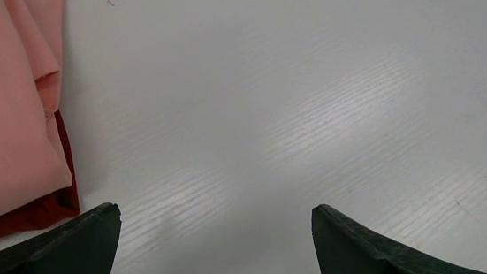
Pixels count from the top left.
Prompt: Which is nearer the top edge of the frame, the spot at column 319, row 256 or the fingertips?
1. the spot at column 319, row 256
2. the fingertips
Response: 2.

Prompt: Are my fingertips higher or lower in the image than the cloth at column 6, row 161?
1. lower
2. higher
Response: 1.

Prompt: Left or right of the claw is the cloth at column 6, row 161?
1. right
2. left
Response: 2.

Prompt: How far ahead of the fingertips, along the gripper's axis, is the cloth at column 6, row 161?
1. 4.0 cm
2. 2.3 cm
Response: 1.

